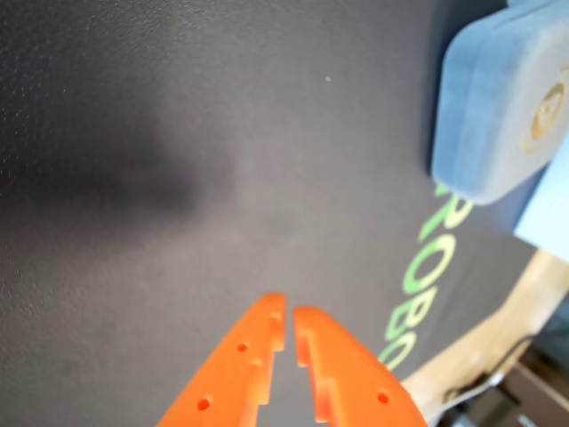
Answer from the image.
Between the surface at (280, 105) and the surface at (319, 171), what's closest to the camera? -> The surface at (280, 105)
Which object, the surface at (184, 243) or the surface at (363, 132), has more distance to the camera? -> The surface at (363, 132)
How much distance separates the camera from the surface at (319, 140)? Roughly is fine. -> 143 mm
